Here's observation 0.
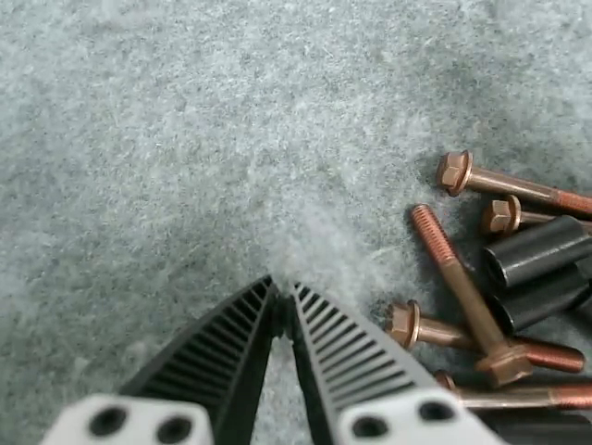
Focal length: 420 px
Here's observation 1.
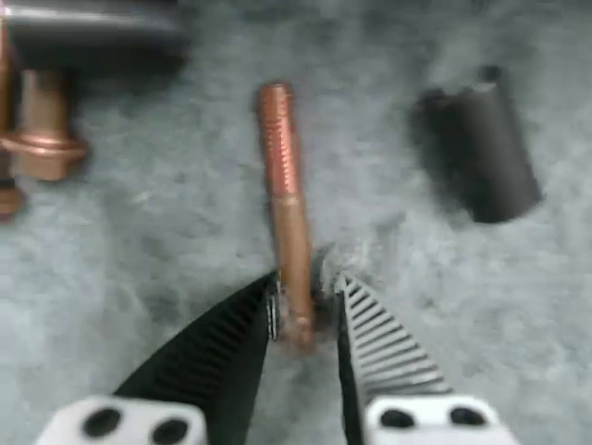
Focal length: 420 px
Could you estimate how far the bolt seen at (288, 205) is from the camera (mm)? ~120 mm.
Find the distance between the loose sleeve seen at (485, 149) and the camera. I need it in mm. ~105 mm.
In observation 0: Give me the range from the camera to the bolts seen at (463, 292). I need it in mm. ~161 mm.
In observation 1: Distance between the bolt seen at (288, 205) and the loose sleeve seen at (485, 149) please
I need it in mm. ~54 mm.
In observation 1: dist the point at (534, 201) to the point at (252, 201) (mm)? ~76 mm.
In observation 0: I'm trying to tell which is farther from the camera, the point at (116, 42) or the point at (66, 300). The point at (116, 42).
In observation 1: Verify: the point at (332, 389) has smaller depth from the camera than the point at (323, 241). No.
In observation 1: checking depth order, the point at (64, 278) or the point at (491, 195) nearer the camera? The point at (491, 195).
